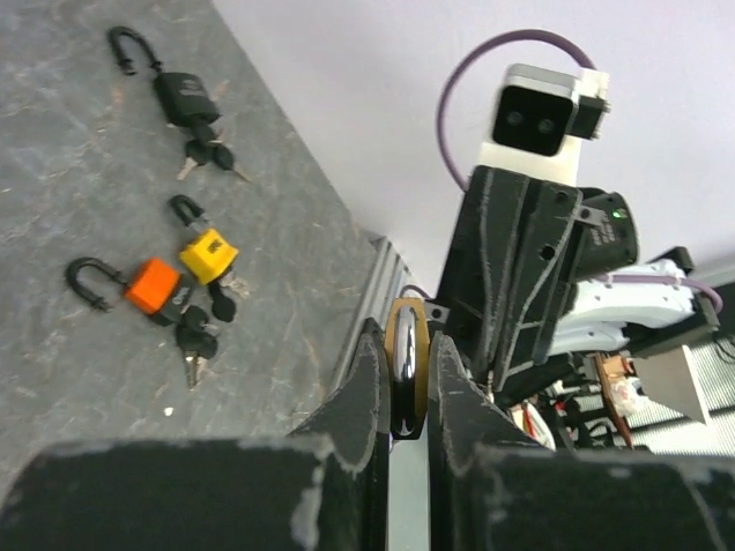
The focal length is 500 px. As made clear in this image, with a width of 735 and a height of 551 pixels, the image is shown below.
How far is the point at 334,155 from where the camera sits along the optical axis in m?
0.810

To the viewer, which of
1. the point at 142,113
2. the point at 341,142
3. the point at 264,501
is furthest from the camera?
the point at 341,142

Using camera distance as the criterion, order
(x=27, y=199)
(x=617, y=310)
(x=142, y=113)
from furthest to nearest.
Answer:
(x=142, y=113)
(x=617, y=310)
(x=27, y=199)

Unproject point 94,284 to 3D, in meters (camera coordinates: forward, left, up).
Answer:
(0.398, 0.205, -0.007)

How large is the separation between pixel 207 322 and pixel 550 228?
1.045 feet

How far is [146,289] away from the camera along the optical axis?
41.5 centimetres

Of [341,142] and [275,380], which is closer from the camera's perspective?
[275,380]

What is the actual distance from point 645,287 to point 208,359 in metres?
0.425

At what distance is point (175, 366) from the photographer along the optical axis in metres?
0.433

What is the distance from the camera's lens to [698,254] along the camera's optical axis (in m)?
0.793

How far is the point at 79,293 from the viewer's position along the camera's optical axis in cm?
38.4

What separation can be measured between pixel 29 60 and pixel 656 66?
2.323ft

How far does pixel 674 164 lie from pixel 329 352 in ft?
1.914

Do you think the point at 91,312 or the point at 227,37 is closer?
the point at 91,312

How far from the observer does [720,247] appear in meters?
0.779

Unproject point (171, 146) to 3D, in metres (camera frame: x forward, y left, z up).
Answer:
(0.520, 0.194, 0.129)

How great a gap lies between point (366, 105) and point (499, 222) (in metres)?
0.553

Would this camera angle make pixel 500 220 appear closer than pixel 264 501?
No

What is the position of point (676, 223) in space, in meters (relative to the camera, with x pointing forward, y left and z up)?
(0.769, -0.506, 0.086)

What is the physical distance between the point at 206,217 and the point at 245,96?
0.220m

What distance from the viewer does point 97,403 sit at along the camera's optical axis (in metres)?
0.369

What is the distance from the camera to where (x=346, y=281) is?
0.724 meters

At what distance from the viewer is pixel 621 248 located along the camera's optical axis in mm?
337
